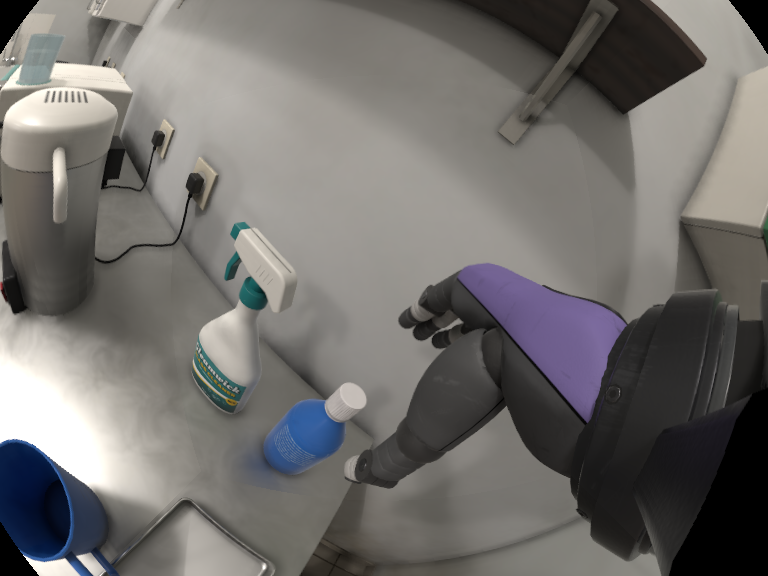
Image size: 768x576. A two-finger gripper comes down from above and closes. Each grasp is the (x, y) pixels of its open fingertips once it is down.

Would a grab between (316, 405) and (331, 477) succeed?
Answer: No

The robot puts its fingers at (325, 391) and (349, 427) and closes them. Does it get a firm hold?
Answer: Yes

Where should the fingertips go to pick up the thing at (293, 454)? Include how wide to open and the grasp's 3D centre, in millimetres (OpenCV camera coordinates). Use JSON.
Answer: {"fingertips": [[315, 387], [350, 437]], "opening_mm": 67, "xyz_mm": [-55, 134, 267]}

